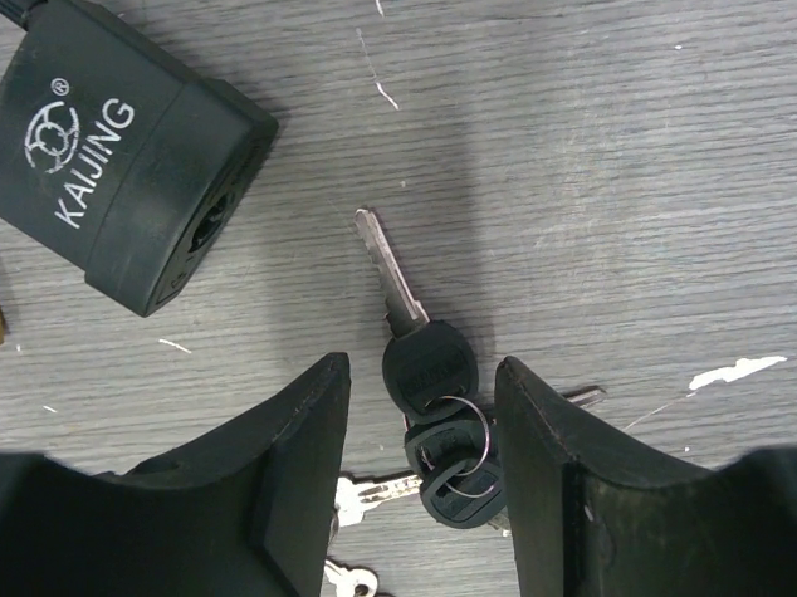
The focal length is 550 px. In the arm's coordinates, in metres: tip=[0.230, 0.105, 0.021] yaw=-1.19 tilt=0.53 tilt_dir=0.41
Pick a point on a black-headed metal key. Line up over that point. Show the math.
Black-headed metal key: pixel (430, 358)
Going straight down, the gripper lands at: (418, 368)
Offset right in the picture ≈ 0.003 m
Offset up in the picture ≈ 0.003 m
Picture right, in the arm's axes = (cos(yaw), sin(yaw)) = (cos(-1.19), sin(-1.19)) = (0.372, -0.928)
Picture up, in the arm's axes = (-sin(yaw), cos(yaw)) = (0.928, 0.372)
Move = offset right × picture right + offset up × picture up = 0.003 × (0.372, -0.928) + 0.003 × (0.928, 0.372) = (0.004, -0.002) m
Goal = tip + move = (0.230, 0.105) + (0.004, -0.002) = (0.234, 0.103) m
Length of the move = √(0.004² + (-0.002)²) = 0.004 m
Lined up already (within 0.02 m)? 0.004 < 0.02, so yes
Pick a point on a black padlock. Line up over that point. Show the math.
Black padlock: pixel (116, 150)
Going straight down, the gripper lands at: (418, 368)
Offset right in the picture ≈ -0.062 m
Offset up in the picture ≈ 0.059 m
Picture right, in the arm's axes = (cos(yaw), sin(yaw)) = (cos(-1.19), sin(-1.19)) = (0.372, -0.928)
Picture up, in the arm's axes = (-sin(yaw), cos(yaw)) = (0.928, 0.372)
Move = offset right × picture right + offset up × picture up = -0.062 × (0.372, -0.928) + 0.059 × (0.928, 0.372) = (0.032, 0.079) m
Goal = tip + move = (0.230, 0.105) + (0.032, 0.079) = (0.262, 0.184) m
Length of the move = √(0.032² + 0.079²) = 0.085 m
Lined up already (within 0.02 m)? 0.085 ≥ 0.02, so no
